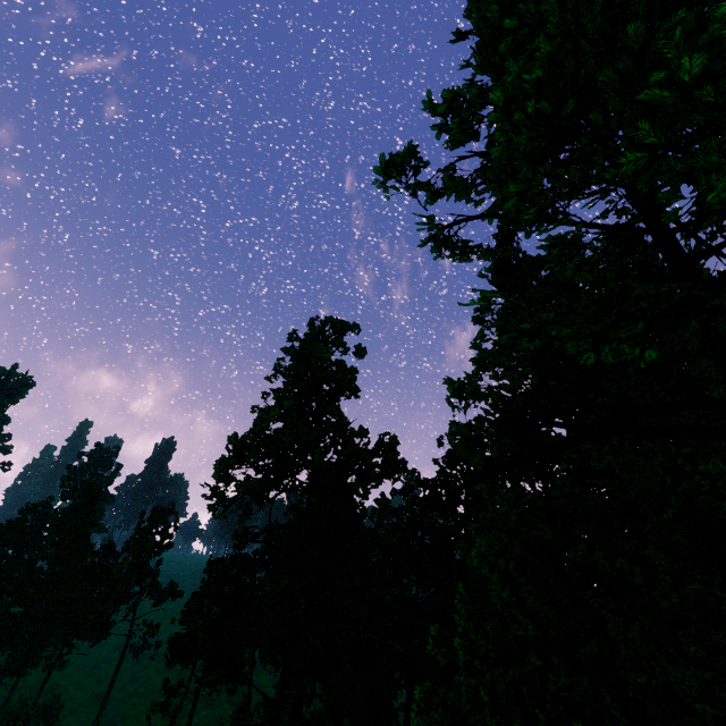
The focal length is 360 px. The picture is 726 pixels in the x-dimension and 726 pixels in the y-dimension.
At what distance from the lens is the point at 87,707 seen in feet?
190

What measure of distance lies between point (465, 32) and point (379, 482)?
3720 cm

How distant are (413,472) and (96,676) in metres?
78.5

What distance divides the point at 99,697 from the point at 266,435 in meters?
67.5

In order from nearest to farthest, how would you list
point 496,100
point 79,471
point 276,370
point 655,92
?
point 655,92
point 496,100
point 276,370
point 79,471

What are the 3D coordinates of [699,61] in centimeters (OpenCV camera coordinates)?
(279, -250, 301)

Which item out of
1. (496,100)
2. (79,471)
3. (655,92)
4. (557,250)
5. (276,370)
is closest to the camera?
(655,92)

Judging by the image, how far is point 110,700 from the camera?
5988cm

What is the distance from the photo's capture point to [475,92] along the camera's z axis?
14281 millimetres

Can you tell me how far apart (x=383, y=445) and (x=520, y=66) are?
32.1m

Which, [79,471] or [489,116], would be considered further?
[79,471]

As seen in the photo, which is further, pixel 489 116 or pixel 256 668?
pixel 256 668

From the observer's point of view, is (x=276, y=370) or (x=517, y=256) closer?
(x=517, y=256)

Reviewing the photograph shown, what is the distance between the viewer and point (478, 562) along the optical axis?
35.3ft

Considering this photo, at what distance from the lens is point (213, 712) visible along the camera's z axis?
5769 cm

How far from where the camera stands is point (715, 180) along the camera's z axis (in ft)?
10.6

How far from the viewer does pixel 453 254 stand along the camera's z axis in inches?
472

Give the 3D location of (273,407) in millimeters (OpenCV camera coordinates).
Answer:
(-9238, 4648, 37656)

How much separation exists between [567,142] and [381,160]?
18.4ft

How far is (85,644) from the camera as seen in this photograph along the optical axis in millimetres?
73750

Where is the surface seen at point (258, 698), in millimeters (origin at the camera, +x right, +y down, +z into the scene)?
(-18166, 58032, 62844)

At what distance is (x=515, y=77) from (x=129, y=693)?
92237 mm

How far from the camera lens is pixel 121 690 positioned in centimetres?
6250
